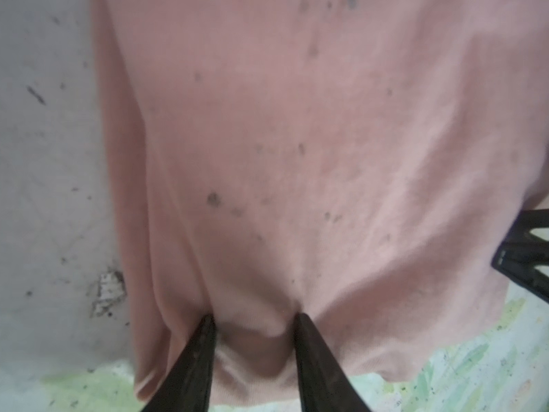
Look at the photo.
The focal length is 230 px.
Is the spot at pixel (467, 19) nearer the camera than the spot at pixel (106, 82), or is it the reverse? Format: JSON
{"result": "spot at pixel (106, 82)"}
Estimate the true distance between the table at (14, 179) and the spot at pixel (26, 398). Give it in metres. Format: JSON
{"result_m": 0.074}
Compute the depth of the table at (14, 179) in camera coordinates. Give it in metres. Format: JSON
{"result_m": 0.060}
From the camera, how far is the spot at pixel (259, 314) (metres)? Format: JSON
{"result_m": 0.095}
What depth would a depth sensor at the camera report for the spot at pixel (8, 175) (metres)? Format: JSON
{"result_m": 0.060}
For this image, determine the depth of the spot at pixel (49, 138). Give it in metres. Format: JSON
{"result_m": 0.061}
